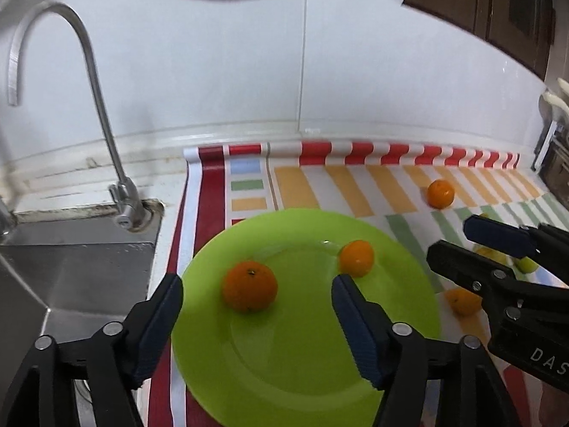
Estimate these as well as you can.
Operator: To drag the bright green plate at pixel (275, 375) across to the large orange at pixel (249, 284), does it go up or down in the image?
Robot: up
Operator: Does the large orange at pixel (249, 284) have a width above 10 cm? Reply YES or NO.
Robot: NO
